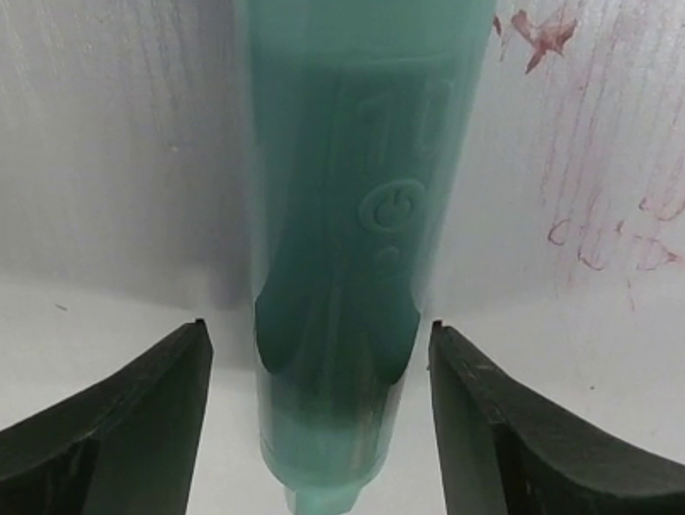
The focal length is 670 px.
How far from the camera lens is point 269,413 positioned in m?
0.153

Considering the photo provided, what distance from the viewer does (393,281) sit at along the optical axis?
119 mm

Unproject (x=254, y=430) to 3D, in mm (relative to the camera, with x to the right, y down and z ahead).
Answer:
(-26, 51, 197)

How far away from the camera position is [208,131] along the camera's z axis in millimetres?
128

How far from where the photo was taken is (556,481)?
0.211 ft

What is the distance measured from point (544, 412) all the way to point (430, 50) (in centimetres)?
5.2

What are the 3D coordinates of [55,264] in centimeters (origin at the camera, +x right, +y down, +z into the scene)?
(-6.7, 0.2, 15.4)

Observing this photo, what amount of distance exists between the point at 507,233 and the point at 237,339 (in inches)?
2.84

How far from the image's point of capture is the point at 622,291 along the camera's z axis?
15.0 centimetres

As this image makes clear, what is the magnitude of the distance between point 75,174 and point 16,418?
10.0cm

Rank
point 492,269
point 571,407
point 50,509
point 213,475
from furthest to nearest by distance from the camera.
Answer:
1. point 213,475
2. point 571,407
3. point 492,269
4. point 50,509

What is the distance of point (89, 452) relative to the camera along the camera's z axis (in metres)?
0.080

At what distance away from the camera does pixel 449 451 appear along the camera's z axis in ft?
0.410

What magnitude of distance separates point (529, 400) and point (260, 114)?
0.192 ft

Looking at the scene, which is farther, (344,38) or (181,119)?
(181,119)

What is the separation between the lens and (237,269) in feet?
0.499

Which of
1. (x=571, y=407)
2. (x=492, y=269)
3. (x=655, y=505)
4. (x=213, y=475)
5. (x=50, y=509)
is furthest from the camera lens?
(x=213, y=475)

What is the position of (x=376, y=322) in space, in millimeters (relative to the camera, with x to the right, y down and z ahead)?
(6, 12, 126)

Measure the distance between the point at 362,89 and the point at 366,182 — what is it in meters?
0.016

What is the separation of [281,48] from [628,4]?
5.9 cm

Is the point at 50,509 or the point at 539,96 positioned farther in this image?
the point at 539,96

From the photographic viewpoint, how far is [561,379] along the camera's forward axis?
0.173m
